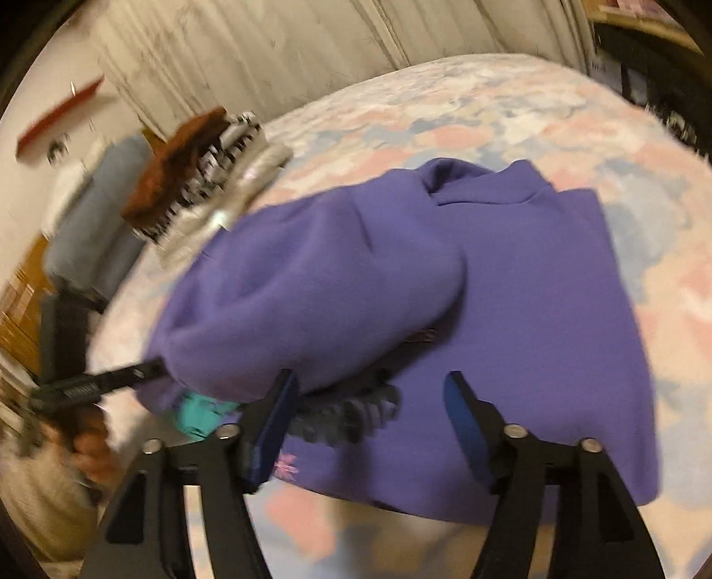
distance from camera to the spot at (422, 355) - 0.186 m
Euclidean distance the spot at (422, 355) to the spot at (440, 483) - 0.087 m
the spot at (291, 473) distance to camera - 0.172 m
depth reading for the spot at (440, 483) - 0.132 m
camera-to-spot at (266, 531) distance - 0.153 m
